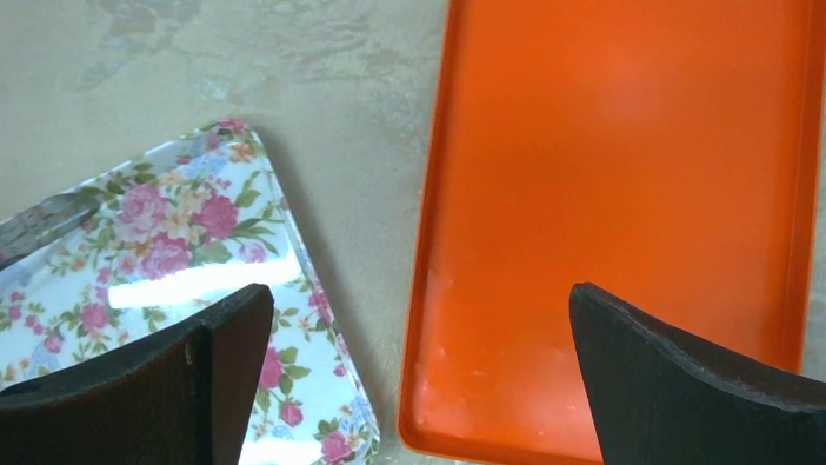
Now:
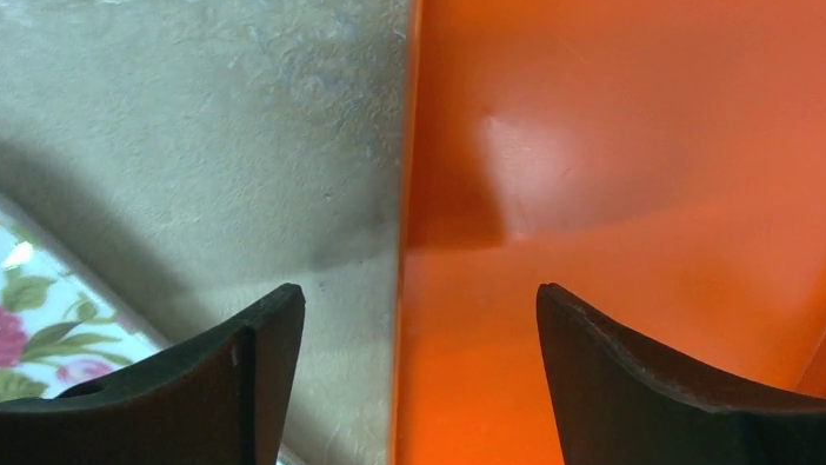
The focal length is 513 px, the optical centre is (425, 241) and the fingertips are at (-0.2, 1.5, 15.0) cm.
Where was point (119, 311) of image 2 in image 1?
[286, 219]
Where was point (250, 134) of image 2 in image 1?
[364, 135]
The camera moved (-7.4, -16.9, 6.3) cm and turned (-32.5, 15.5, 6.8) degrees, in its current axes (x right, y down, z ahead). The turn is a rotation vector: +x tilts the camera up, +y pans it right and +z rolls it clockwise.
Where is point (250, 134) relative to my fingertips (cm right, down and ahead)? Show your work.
In image 1: (364, 135)
Lens distortion: small
Corrected for the turn = (364, 135) rotated by (32.5, -15.5, -6.8) degrees = (114, -268)
Shift in y = -268 - 134 = -402 px
Pixels from centre = -268 - 241 = -509 px
Depth = (focal length * move down - pixels from centre * move ahead) / shift = (513 * (-16.9) - (-509) * 6.3) / (-402) = (-8669.7 - (-3206.7)) / (-402) = -5463 / (-402) = 13.6 cm
Right of the camera = (x - centre x) * depth / focal length = (250 - 425) * 13.6 / 513 = -4.6 cm
Down from the camera = (y - centre y) * depth / focal length = (134 - 241) * 13.6 / 513 = -2.8 cm
From the fingertips = (right, down, depth) - fingertips = (-4.6, -2.8, 13.6) - (-0.2, 1.5, 15.0) = (-4.4, -4.3, -1.4) cm
Between the fingers? no
